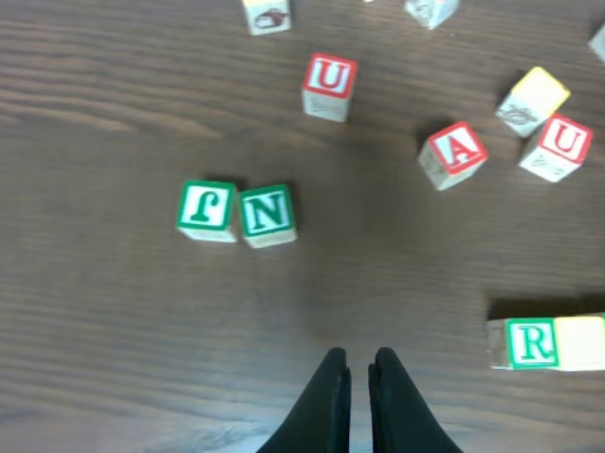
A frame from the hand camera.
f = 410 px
Operator: How wide is the cube at (453, 155), so I know how far to open the claw?
Robot: Approximately 4.0 cm
Operator: How far does the cube at (453, 155) lie from the point of view of this shot?
Robot: Approximately 25.8 cm
Operator: Estimate depth: the yellow block at (582, 340).
Robot: Approximately 23.3 cm
Operator: What's the spatial distance between the yellow block at (582, 340) and the cube at (453, 155)?
Robot: Approximately 13.3 cm
